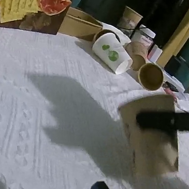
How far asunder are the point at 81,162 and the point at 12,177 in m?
0.086

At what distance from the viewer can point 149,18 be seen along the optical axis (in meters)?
1.273

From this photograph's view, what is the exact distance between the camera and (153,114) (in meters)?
0.212

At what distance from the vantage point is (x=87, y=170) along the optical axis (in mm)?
225

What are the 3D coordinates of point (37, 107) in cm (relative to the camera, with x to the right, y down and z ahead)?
(-7.2, 1.6, 25.8)

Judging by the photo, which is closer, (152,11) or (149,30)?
(149,30)

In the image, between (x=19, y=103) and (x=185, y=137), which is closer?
(x=19, y=103)

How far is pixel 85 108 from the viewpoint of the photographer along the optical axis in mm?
321

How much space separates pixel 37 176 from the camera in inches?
7.06

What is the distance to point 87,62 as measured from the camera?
477 millimetres

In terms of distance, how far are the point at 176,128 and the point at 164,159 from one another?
0.123 feet

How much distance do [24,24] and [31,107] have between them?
0.268 metres

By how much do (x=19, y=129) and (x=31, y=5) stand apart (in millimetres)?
314

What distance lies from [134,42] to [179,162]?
411mm

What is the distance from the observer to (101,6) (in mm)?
1429

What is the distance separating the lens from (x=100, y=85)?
0.416 meters

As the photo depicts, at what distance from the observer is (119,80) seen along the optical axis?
0.503m

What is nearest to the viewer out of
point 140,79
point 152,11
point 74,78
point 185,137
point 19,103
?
point 19,103

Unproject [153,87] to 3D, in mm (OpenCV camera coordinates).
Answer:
(164, -24, 567)

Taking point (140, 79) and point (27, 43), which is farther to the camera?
point (140, 79)

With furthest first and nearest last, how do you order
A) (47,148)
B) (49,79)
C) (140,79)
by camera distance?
(140,79) > (49,79) > (47,148)

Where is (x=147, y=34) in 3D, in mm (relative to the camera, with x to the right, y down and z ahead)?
(214, -228, 778)

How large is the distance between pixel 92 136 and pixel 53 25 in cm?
32.6
